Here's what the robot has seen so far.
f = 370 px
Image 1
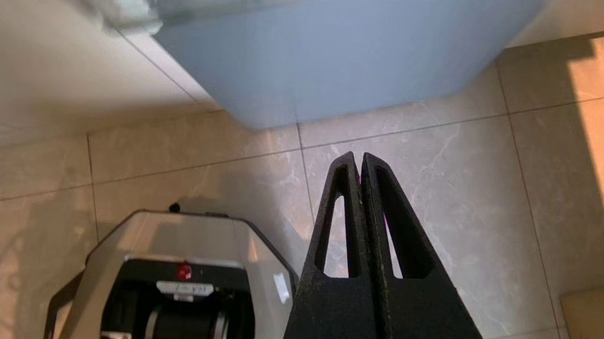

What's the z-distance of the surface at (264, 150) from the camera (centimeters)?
108.2 cm
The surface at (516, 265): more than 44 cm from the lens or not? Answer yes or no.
yes
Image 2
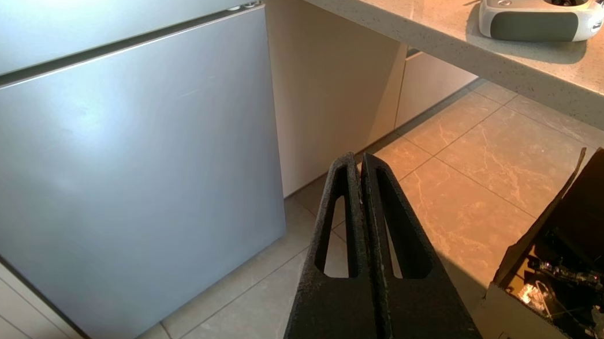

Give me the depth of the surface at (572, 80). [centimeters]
43.1 cm
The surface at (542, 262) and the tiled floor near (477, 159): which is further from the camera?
the tiled floor near (477, 159)
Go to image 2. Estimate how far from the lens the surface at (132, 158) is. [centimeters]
75.7 cm
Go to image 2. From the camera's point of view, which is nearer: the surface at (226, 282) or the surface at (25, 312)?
the surface at (25, 312)
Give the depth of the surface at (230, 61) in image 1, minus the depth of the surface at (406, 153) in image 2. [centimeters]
-94.9 cm
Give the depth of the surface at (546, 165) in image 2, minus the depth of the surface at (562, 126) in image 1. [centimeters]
48.5 cm
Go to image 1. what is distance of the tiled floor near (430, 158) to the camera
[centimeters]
103.1 cm
